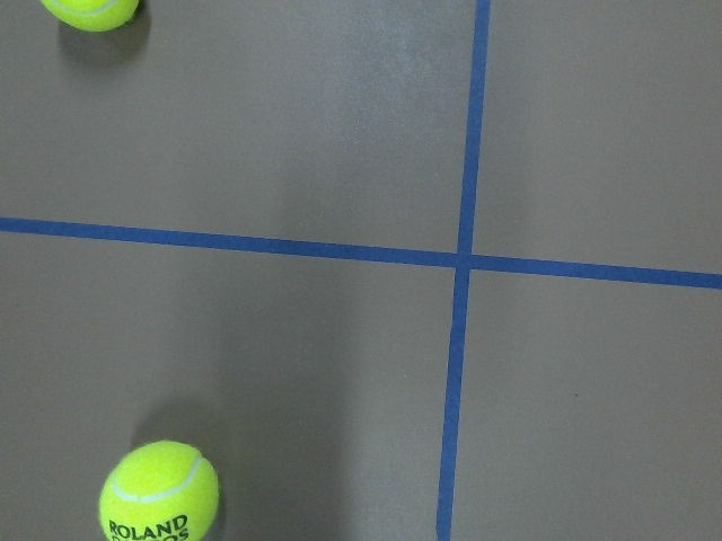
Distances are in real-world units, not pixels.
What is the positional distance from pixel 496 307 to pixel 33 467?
13.51 inches

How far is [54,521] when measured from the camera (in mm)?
361

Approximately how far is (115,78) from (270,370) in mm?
240

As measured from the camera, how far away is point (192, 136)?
374 mm

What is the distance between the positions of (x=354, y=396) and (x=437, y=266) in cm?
10.6

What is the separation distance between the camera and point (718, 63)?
362mm

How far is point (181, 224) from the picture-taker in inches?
14.59

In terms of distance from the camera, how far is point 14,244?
37.4cm

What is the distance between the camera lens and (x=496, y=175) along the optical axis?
0.364 meters

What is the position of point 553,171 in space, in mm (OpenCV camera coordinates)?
(134, -67, 362)

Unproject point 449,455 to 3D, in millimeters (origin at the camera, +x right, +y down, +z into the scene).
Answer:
(60, 128, 354)

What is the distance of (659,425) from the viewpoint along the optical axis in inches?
13.77

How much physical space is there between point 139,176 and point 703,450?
433 mm

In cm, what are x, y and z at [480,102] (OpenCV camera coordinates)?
(8.4, -11.8, 36.7)

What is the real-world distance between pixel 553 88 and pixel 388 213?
0.477 feet

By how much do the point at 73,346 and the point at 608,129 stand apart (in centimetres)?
40.6

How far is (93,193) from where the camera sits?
374mm

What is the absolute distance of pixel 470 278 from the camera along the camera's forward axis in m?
0.361
